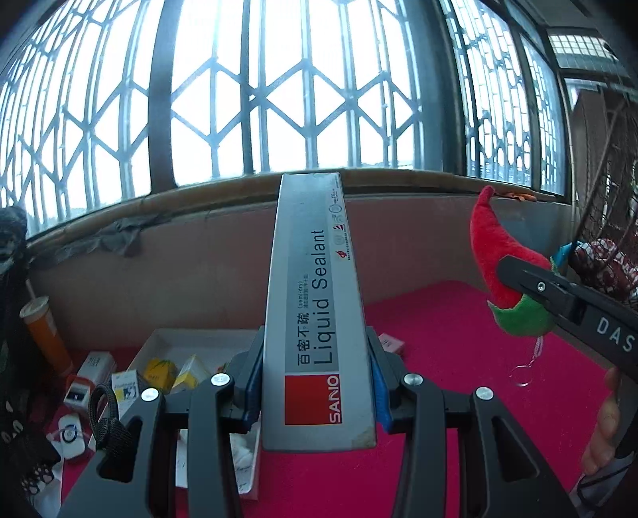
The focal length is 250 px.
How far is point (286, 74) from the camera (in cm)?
53.1
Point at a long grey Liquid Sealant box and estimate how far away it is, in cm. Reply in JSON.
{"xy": [315, 303], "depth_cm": 10.5}
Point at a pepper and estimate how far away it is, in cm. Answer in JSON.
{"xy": [491, 240], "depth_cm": 13.6}
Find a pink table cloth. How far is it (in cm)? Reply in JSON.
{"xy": [459, 359], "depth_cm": 36.6}
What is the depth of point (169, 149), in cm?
42.7
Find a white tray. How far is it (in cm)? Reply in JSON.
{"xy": [191, 343], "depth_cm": 41.4}
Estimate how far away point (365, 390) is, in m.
0.08
